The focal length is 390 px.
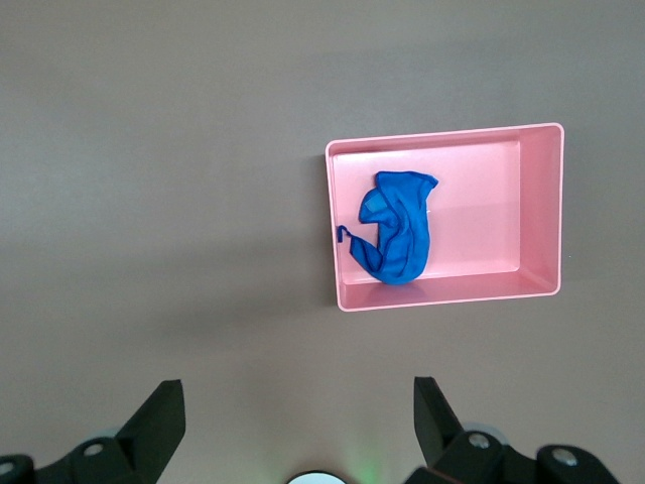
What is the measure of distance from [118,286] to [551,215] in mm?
694

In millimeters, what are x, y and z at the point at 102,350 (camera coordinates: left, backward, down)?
(393, -684, 189)

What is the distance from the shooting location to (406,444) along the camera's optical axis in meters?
0.712

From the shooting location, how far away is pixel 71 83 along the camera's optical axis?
1.971ft

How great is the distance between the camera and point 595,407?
2.278ft

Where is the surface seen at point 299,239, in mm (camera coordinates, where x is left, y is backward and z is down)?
(41, -644, -7)

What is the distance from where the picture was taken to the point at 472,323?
0.668 meters

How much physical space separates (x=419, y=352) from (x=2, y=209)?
2.433ft

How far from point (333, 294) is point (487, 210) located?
0.288 metres

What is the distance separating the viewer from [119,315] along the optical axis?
67.1cm

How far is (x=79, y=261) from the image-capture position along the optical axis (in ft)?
2.145

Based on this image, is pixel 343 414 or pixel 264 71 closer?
pixel 264 71

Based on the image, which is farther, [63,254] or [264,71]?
[63,254]

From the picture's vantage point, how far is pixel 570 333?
26.33 inches

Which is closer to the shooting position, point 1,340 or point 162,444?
point 162,444

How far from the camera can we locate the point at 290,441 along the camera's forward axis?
2.340ft

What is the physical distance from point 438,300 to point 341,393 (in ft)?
0.868

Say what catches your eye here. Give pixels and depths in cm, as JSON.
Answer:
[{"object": "bin", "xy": [539, 212], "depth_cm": 58.1}, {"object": "rag", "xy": [398, 238], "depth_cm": 60.8}]
